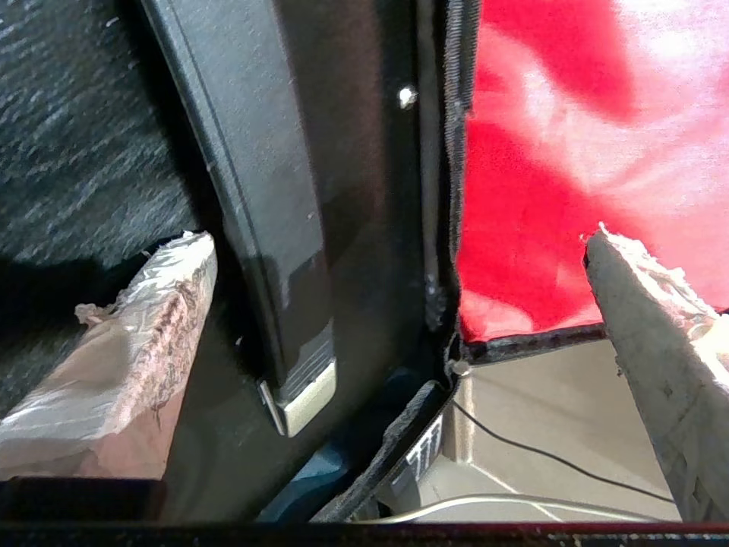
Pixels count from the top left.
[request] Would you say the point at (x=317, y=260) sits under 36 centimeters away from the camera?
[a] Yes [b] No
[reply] a
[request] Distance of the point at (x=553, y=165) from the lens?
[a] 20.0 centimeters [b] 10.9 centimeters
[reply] a
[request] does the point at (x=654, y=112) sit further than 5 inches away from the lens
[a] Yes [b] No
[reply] a
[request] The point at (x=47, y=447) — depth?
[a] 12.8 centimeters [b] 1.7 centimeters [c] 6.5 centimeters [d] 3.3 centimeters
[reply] c
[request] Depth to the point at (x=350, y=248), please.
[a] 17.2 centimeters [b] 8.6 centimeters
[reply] a
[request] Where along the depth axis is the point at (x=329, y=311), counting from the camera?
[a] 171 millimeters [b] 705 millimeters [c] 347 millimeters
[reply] a
